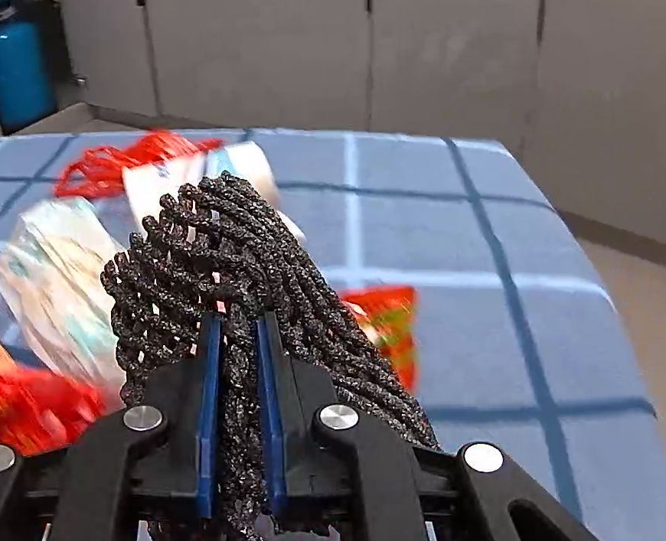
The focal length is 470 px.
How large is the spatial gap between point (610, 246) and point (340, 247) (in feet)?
3.620

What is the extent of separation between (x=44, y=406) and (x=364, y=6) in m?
1.156

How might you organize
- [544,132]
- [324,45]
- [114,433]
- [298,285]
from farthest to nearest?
[324,45] → [544,132] → [298,285] → [114,433]

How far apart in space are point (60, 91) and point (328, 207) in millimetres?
1863

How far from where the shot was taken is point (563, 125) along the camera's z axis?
1017 mm

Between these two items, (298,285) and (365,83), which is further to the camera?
(365,83)

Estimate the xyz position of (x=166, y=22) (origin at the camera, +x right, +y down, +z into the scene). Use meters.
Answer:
(-0.521, -0.812, 1.325)

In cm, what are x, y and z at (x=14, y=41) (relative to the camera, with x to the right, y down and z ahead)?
(-120.5, -87.7, 136.2)

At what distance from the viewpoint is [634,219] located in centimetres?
105.4

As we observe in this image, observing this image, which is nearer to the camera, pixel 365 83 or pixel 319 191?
pixel 319 191

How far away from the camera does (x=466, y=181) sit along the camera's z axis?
41.0cm

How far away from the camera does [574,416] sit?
22.6 centimetres

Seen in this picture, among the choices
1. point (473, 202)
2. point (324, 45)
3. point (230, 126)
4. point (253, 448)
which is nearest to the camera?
point (253, 448)

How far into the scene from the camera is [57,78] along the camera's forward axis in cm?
163.7

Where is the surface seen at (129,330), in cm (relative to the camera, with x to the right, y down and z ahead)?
(-5.9, 1.9, 13.0)

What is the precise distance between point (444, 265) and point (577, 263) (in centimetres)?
11.3

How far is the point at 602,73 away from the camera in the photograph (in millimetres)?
895

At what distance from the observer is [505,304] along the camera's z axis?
293 millimetres

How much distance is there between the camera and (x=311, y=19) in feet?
3.715

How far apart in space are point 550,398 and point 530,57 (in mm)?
969

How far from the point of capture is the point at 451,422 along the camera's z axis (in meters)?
0.228

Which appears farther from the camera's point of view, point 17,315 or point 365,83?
point 365,83

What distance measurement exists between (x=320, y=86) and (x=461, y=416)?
1179 millimetres
